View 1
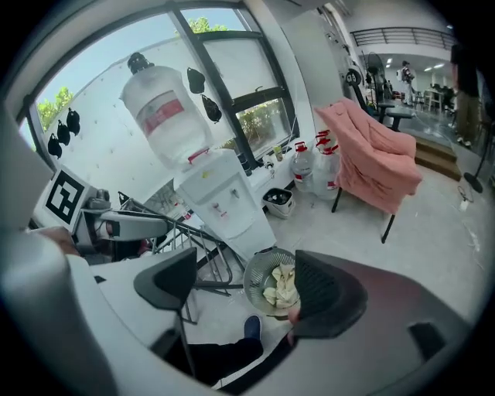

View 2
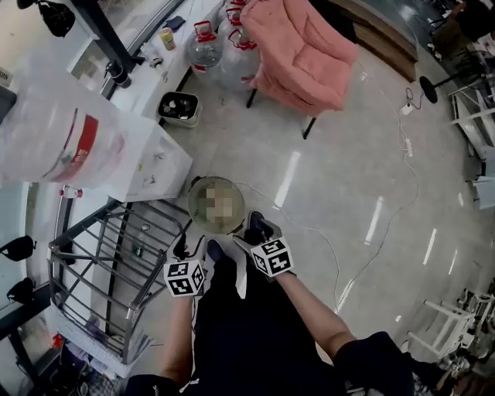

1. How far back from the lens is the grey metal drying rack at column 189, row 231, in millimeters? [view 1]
Approximately 728 mm
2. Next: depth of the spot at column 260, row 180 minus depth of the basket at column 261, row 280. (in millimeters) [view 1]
Approximately 356 mm
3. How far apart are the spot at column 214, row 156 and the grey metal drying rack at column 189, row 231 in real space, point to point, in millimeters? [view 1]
Approximately 555 mm
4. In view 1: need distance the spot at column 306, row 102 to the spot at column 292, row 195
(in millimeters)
Approximately 1139 mm
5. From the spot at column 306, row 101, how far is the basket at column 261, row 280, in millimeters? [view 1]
Approximately 1813 mm
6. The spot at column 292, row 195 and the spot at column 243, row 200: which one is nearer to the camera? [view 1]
The spot at column 243, row 200
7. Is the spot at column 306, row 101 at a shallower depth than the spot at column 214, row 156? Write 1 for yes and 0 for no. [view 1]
0
